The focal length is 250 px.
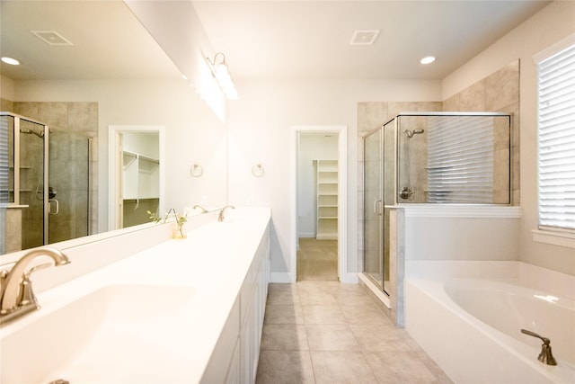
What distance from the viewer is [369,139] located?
3080 millimetres

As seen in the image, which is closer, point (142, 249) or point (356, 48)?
point (142, 249)

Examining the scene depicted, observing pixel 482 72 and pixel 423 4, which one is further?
pixel 482 72

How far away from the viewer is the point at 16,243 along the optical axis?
27.4 inches

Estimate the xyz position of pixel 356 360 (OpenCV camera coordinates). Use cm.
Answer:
(49, 119, 176)

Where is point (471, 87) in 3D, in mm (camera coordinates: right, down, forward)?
(2063, -1170, 2791)

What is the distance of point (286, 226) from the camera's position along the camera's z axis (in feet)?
10.6

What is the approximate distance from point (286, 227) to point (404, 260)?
148 cm

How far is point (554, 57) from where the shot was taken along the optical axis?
6.31ft

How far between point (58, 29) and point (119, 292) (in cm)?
89

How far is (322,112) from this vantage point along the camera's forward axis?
3.23 m

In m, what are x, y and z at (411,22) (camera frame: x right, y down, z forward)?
(1.07, -1.48, 2.16)

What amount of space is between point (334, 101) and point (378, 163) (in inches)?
40.9

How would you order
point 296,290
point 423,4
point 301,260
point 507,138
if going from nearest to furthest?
point 423,4, point 507,138, point 296,290, point 301,260

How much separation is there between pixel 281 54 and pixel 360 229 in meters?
2.28

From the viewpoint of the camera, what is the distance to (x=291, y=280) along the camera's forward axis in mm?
3229

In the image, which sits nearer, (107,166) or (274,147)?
(107,166)

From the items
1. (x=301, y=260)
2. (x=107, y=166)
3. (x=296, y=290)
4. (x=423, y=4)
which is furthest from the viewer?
(x=301, y=260)

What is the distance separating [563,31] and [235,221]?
3.14m

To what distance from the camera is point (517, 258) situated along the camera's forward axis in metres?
2.23

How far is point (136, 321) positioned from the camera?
0.75m

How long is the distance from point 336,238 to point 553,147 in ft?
14.7

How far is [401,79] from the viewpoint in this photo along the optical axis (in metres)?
3.24
